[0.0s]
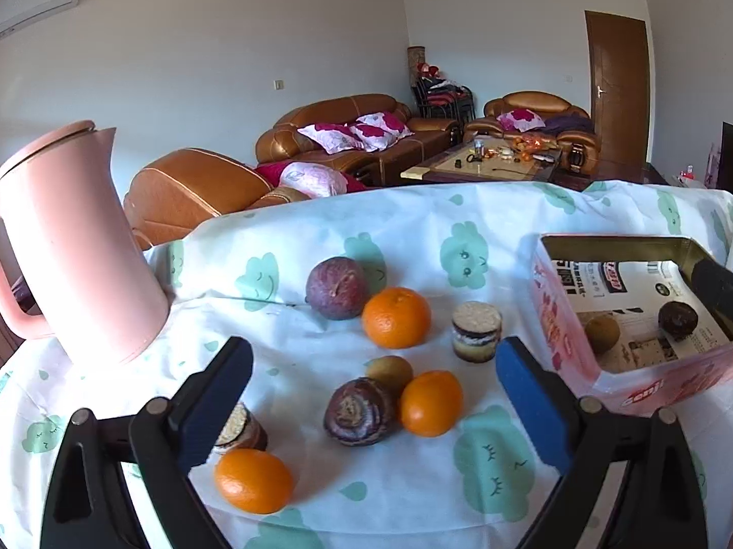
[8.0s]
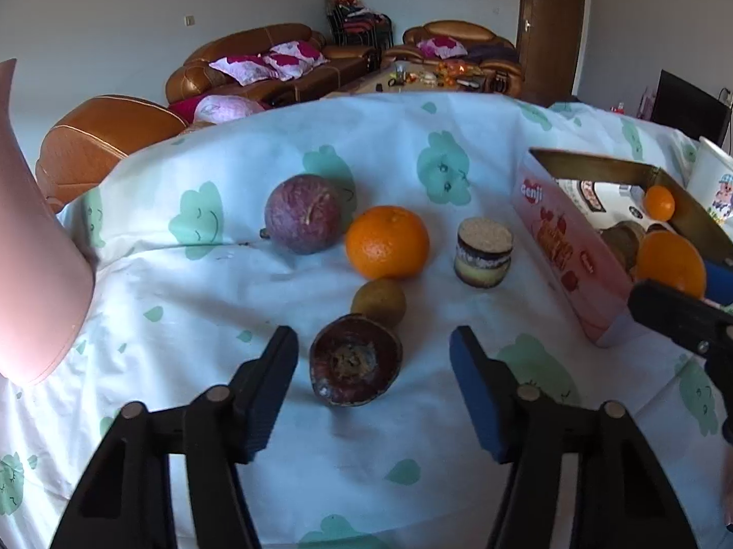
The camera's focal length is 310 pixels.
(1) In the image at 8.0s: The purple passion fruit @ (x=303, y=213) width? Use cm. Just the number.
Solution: 4.7
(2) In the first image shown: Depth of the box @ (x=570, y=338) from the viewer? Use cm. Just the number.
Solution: 15.1
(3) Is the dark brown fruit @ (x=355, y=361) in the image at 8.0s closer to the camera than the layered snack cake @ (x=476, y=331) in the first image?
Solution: Yep
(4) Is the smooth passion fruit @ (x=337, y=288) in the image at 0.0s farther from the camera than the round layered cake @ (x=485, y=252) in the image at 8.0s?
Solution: Yep
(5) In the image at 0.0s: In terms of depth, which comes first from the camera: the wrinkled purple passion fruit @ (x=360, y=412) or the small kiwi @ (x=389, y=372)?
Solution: wrinkled purple passion fruit
